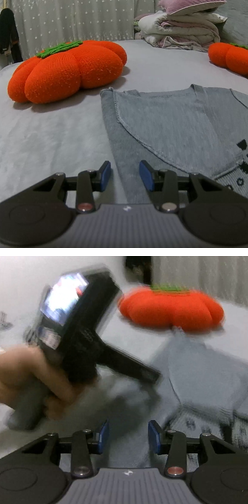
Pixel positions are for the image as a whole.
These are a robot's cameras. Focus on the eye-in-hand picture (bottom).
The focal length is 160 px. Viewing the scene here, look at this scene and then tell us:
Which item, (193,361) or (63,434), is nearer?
(63,434)

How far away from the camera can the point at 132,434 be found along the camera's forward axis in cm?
18.1

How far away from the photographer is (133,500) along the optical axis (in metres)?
0.039

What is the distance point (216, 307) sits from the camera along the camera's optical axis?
0.420m

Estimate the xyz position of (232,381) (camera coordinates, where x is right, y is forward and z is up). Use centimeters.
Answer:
(19.8, 24.2, 0.0)

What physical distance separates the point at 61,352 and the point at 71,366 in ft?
0.071

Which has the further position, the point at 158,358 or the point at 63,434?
the point at 158,358

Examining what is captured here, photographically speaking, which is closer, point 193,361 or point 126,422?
point 126,422

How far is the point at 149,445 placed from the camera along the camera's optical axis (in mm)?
167

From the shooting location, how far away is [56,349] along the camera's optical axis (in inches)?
5.10

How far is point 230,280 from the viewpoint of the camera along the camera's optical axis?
1493 millimetres

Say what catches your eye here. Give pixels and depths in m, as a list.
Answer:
- sweater (202, 375): 0.263 m

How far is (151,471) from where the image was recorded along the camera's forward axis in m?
0.054

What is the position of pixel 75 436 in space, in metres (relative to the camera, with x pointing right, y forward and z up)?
(-0.028, 0.086, -0.033)

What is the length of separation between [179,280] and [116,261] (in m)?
1.007

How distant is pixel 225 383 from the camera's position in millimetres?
238

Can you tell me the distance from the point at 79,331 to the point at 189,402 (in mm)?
174

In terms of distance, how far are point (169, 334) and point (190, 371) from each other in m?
0.185
